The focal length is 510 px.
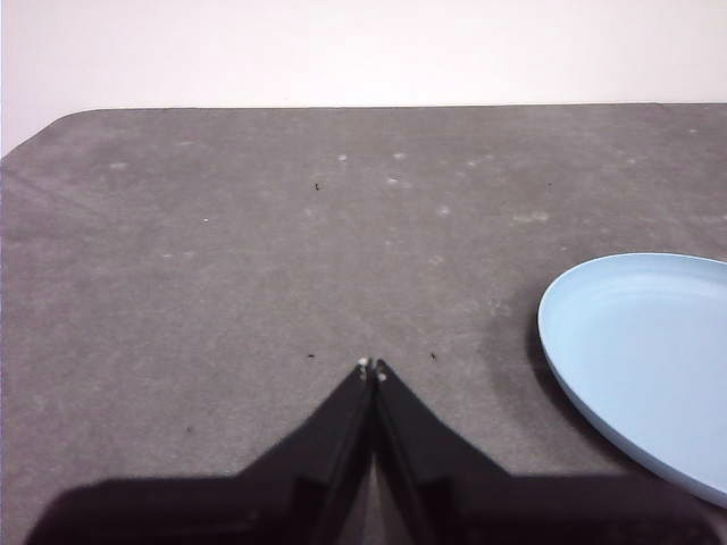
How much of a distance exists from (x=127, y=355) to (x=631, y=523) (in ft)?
0.987

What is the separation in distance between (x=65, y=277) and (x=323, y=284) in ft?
0.597

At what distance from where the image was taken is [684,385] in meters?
0.283

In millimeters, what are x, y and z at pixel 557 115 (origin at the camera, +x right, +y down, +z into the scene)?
(255, -218, 715)

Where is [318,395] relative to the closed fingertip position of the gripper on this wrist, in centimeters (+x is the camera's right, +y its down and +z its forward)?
(-2.9, 3.9, 14.4)

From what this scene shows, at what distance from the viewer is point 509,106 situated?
749 millimetres

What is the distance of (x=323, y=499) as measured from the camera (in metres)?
0.071

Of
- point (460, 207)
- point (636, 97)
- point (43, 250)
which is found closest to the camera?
point (43, 250)

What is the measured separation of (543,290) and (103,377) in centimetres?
28.4

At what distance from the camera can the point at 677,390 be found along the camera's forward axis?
0.280m

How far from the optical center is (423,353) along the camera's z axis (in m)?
0.306

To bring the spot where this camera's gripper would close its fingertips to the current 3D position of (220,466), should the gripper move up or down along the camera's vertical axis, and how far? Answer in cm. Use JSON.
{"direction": "down", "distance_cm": 6.3}

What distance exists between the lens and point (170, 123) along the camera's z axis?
66.3cm

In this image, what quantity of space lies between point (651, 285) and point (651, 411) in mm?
114

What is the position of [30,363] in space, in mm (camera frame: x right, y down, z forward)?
(-194, 52, 294)

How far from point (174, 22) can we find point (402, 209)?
429 millimetres

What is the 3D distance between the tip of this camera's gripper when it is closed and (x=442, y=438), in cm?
4.4

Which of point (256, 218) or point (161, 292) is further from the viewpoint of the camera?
point (256, 218)

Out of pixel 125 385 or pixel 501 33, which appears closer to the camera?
pixel 125 385

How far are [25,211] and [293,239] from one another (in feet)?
0.791

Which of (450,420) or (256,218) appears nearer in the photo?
(450,420)

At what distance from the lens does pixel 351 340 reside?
0.315 meters

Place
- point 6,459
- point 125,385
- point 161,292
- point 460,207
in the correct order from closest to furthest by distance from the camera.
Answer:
point 6,459 → point 125,385 → point 161,292 → point 460,207

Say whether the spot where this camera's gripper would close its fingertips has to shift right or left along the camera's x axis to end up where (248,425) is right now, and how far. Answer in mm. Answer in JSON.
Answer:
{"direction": "left", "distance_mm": 62}

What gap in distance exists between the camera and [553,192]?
50.4 centimetres

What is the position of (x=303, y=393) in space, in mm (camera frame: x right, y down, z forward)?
(-37, 65, 278)

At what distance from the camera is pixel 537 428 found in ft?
0.858
